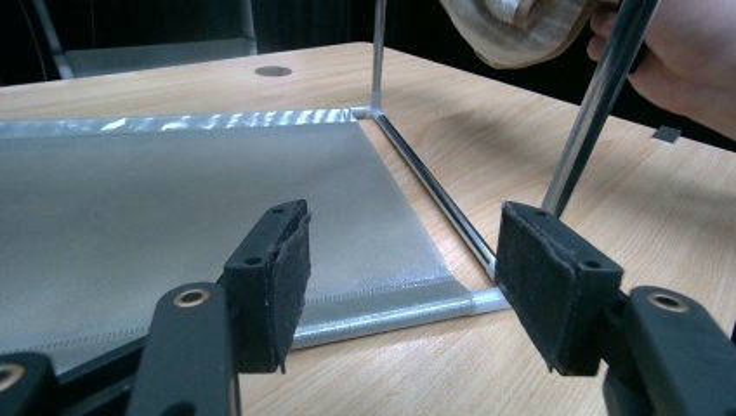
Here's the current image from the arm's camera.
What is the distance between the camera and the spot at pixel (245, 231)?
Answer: The spot at pixel (245, 231) sits about 235 mm away.
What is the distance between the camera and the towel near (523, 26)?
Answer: The towel near (523, 26) sits about 291 mm away.
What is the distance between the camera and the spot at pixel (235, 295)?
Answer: The spot at pixel (235, 295) sits about 72 mm away.
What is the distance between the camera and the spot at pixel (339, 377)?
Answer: The spot at pixel (339, 377) sits about 162 mm away.
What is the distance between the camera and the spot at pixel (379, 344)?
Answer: The spot at pixel (379, 344) sits about 177 mm away.
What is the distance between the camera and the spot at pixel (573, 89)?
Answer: The spot at pixel (573, 89) sits about 1025 mm away.
